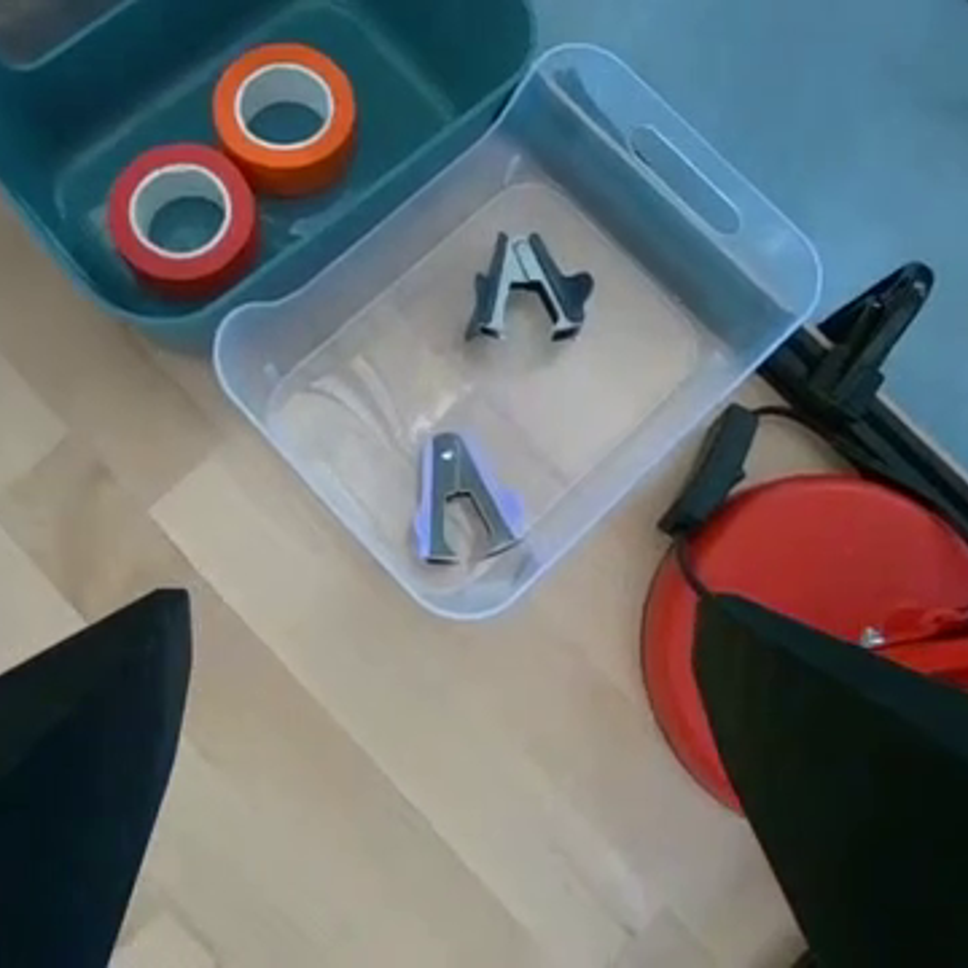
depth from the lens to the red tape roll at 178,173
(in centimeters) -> Maybe 37.0cm.
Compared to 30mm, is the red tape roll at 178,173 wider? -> yes
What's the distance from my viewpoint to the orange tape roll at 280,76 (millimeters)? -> I'd estimate 382mm.
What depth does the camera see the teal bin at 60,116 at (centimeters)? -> 36.3cm from the camera.
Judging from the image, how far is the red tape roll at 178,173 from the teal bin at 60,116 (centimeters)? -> ~5.3cm
